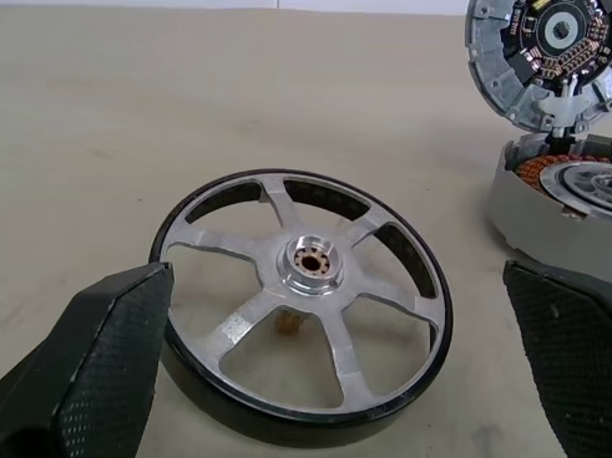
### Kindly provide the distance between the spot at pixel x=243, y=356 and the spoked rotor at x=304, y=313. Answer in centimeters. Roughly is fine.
3 cm

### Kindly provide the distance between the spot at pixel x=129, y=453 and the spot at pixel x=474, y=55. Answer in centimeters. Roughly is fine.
21 cm

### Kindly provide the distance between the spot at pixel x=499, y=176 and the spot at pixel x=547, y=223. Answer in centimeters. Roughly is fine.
3 cm

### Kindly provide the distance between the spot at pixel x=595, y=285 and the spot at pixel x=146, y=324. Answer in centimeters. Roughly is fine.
8 cm

